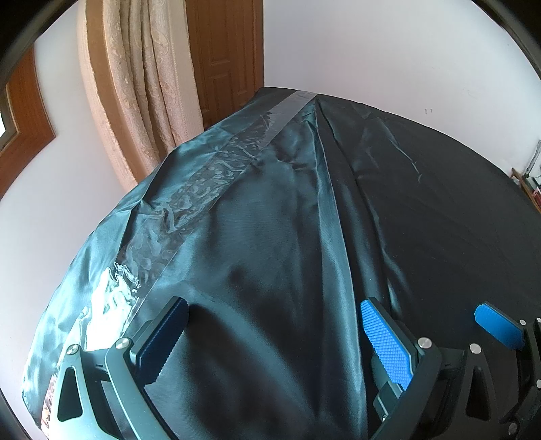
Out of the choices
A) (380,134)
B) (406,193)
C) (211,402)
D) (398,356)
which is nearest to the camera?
(398,356)

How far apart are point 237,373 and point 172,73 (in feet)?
2.661

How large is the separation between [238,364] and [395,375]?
83mm

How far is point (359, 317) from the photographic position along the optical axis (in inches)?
4.39

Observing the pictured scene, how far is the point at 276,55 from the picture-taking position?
120.6 centimetres

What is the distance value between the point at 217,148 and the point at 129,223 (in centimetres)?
13.3

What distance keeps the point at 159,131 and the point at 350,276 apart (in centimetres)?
85.7

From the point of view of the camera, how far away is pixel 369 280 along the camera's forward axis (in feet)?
0.413

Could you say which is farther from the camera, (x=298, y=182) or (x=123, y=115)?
(x=123, y=115)

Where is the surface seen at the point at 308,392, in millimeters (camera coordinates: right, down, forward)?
(20, 86, 90)

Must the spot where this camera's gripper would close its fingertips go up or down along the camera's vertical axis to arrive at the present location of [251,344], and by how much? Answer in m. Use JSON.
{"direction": "down", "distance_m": 0.027}

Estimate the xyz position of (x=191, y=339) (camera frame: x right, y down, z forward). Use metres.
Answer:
(-0.048, 0.063, 0.110)

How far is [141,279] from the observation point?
0.442 feet

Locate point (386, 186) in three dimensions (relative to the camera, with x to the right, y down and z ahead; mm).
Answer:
(117, -49, 184)

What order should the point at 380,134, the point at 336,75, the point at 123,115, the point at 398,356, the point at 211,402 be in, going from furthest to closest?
the point at 336,75
the point at 123,115
the point at 380,134
the point at 211,402
the point at 398,356

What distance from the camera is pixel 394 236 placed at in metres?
0.148

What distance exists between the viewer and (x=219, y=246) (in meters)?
0.149

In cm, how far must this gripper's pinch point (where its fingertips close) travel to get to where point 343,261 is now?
5.3

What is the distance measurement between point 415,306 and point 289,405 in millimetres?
107

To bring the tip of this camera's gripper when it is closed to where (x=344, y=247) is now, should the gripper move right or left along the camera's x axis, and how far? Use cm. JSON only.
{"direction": "right", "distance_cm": 5.2}

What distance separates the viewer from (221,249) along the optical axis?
0.482 ft

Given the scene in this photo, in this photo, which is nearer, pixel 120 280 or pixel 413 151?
pixel 120 280

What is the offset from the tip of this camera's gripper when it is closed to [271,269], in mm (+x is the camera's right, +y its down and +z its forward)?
(0, -12, 9)

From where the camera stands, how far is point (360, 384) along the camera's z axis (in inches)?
3.43

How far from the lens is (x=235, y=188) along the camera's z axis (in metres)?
0.187

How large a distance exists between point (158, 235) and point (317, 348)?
0.147 metres

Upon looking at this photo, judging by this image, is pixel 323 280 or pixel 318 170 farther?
pixel 318 170
